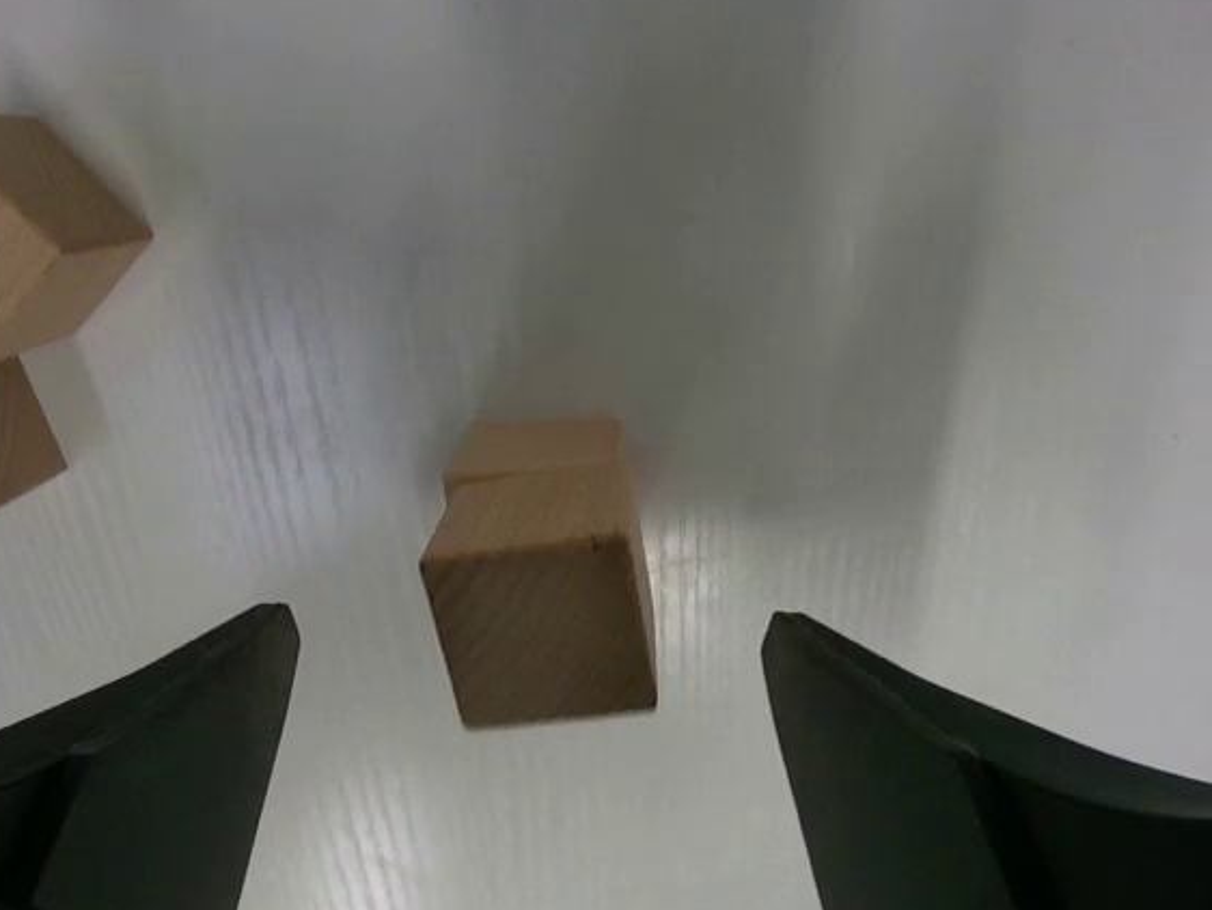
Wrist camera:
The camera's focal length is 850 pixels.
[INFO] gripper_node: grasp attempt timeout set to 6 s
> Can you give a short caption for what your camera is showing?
Plain wooden blocks sit on a pale surface, with some of them between two dark gripper fingers.
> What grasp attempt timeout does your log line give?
The grasp attempt timeout is set to 6 s.
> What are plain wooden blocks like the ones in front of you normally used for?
They are normally used for stacking and building things in play.
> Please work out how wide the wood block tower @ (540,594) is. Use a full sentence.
The width of the wood block tower @ (540,594) is 30 mm.
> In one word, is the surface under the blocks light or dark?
Light
